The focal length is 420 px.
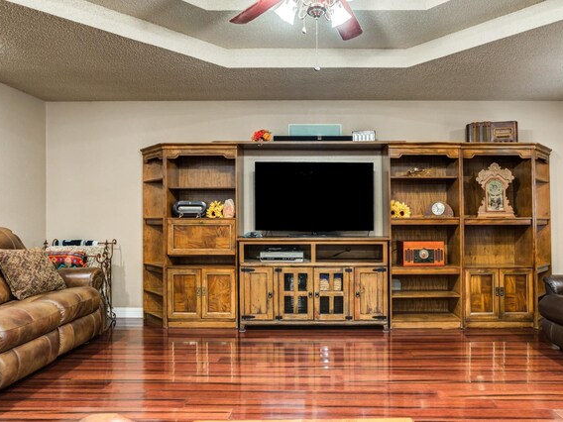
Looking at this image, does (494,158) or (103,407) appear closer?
(103,407)

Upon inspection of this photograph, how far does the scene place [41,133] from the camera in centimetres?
502

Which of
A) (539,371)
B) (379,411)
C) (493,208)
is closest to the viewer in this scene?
(379,411)

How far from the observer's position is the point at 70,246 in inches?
188

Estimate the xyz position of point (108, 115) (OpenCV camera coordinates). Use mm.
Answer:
(-2043, -1131, 5078)

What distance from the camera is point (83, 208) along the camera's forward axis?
5092 millimetres

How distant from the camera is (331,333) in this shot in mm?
4278

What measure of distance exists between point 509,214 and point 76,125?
5044 mm

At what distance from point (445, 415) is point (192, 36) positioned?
11.3ft

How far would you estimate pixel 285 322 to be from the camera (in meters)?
4.42

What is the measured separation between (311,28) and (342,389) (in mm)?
2792

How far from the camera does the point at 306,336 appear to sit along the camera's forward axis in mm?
4170

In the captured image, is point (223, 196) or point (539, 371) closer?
point (539, 371)

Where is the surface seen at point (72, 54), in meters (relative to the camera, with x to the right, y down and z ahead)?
(-1.76, -1.31, 3.63)

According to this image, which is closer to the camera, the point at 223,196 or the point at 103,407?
the point at 103,407

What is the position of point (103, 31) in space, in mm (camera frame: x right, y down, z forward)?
(-1311, -1327, 3170)

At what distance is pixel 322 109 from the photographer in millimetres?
4959

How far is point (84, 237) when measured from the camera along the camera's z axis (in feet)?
16.7

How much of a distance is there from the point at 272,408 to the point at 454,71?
333cm

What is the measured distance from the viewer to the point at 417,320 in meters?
4.44

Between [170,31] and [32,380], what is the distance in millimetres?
2884

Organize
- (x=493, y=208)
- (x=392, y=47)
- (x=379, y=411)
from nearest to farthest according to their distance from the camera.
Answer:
1. (x=379, y=411)
2. (x=392, y=47)
3. (x=493, y=208)

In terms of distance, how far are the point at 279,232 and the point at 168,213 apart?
1245 mm
